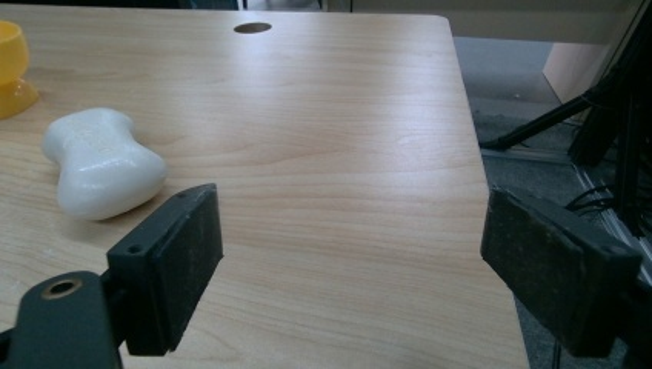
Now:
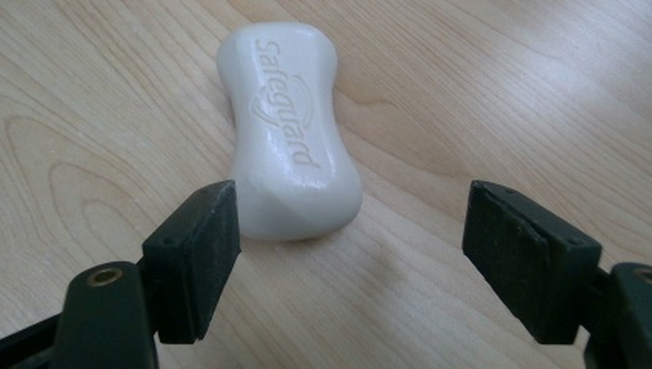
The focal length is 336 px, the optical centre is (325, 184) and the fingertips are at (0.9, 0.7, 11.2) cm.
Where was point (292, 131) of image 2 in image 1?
[96, 143]
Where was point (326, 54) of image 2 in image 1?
[118, 115]
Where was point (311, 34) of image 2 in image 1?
[103, 109]
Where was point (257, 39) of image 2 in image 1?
[64, 119]
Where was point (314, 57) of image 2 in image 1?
[108, 116]
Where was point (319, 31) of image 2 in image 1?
[110, 108]
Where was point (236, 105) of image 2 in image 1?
[56, 155]
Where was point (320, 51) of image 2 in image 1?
[111, 113]
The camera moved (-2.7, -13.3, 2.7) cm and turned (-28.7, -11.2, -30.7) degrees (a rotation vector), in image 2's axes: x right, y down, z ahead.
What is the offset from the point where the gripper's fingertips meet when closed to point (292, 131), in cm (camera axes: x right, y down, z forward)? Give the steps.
Match in image 1: (96, 143)
Lens distortion: small
Corrected for the turn = (96, 143) rotated by (28.7, 11.2, 30.7) degrees = (238, -161)
Parallax in y = -161 - 131 = -292 px
Pixels from centre = -161 - 184 = -345 px
Depth = (focal length × move down - pixels from centre × move ahead) / parallax = (336 × (-13.3) - (-345) × 2.7) / (-292) = (-4468.8 - (-931.5)) / (-292) = -3537.3 / (-292) = 12.1 cm
Right of the camera = (x - centre x) × depth / focal length = (292 - 325) × 12.1 / 336 = -1.2 cm
Down from the camera = (y - centre y) × depth / focal length = (131 - 184) × 12.1 / 336 = -1.9 cm
From the fingertips = (right, down, depth) - fingertips = (-1.2, -1.9, 12.1) - (0.9, 0.7, 11.2) = (-2.1, -2.6, 0.9) cm
Between the fingers? no
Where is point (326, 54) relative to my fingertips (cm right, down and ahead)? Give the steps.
Match in image 1: (118, 115)
Lens distortion: small
Corrected for the turn = (118, 115) rotated by (28.7, 11.2, 30.7) degrees = (272, -193)
Parallax in y = -193 - 54 = -247 px
Pixels from centre = -193 - 184 = -377 px
Depth = (focal length × move down - pixels from centre × move ahead) / parallax = (336 × (-13.3) - (-377) × 2.7) / (-247) = (-4468.8 - (-1017.9)) / (-247) = -3450.9 / (-247) = 14.0 cm
Right of the camera = (x - centre x) × depth / focal length = (326 - 325) × 14.0 / 336 = 0.0 cm
Down from the camera = (y - centre y) × depth / focal length = (54 - 184) × 14.0 / 336 = -5.4 cm
From the fingertips = (right, down, depth) - fingertips = (0.0, -5.4, 14.0) - (0.9, 0.7, 11.2) = (-0.9, -6.1, 2.8) cm
Between the fingers? no
